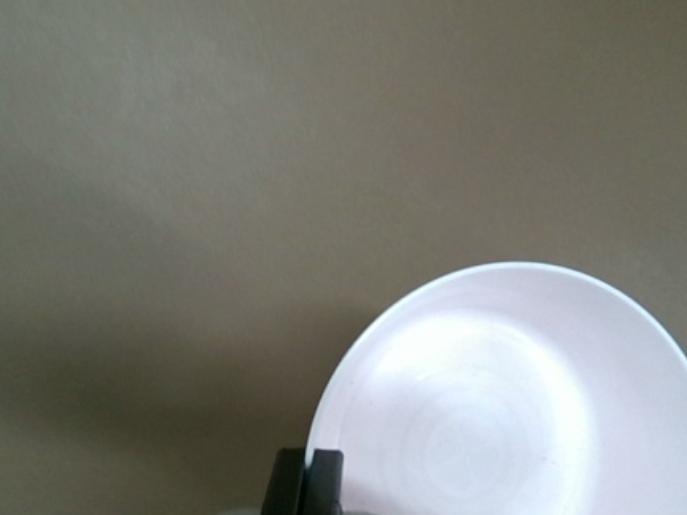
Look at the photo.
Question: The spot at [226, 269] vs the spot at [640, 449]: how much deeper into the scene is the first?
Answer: approximately 0.113 m

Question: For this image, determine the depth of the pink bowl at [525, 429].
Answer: approximately 0.199 m

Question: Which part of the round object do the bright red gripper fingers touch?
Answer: The gripper fingers are black, not bright red, and they are at its rim.

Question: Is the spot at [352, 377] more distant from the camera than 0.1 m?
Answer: yes

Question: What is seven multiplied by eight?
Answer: Seven multiplied by eight is 56.

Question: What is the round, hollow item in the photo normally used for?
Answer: It is normally used for holding food, such as soup or cereal.

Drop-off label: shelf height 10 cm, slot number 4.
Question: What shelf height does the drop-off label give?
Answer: The label gives a shelf height of 10 cm.

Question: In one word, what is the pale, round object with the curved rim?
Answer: Bowl

